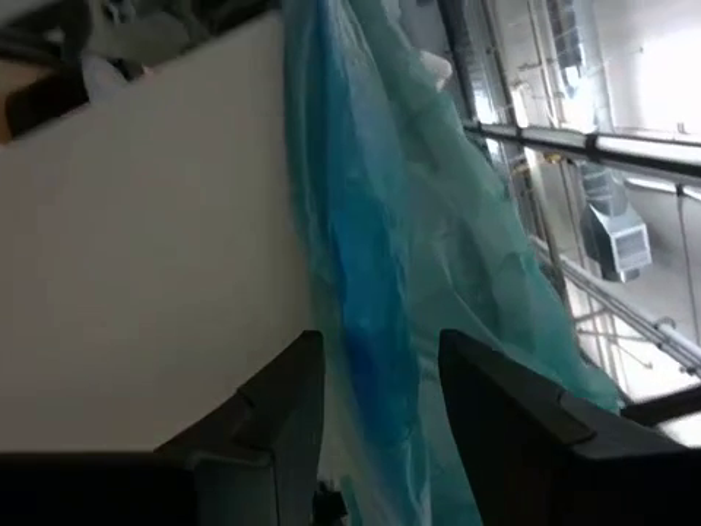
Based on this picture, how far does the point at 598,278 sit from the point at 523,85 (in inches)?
77.95

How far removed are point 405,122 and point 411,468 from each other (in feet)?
0.298

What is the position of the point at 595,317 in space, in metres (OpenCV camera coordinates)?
(2.458, 0.551, 4.764)

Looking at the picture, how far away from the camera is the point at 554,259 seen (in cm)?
488.0

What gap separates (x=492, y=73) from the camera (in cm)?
470.0

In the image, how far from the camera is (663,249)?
3866 millimetres

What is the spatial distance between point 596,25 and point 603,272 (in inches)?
80.85

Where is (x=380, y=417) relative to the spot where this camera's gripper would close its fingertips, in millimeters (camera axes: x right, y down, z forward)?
(-1, 18, 8)

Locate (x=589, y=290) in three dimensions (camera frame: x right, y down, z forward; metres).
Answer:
(2.387, 0.270, 4.744)

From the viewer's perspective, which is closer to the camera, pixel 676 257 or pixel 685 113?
pixel 685 113

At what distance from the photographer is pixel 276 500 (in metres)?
0.060

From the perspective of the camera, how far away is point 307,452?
8.1cm

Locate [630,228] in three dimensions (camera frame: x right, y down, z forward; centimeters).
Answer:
(232.5, -28.6, 394.5)

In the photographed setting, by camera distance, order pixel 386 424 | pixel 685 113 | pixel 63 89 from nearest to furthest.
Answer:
pixel 386 424
pixel 63 89
pixel 685 113

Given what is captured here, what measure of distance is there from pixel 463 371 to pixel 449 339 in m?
0.011

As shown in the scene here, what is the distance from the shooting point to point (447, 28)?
4.847 m

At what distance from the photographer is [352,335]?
4.63 inches

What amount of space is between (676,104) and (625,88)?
0.473m

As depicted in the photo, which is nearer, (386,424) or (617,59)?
(386,424)

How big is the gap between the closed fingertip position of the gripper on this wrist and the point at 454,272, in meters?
0.031

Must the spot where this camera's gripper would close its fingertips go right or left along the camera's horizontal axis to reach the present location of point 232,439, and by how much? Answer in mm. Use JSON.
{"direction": "left", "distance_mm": 23}

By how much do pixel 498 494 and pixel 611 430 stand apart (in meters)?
0.024

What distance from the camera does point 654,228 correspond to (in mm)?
3895

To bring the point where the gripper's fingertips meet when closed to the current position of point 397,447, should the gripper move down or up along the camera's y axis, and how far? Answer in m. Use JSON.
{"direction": "down", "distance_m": 0.026}

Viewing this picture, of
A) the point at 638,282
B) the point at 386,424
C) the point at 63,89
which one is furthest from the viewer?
the point at 638,282

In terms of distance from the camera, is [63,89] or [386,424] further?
[63,89]

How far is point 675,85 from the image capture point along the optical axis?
306.6 cm
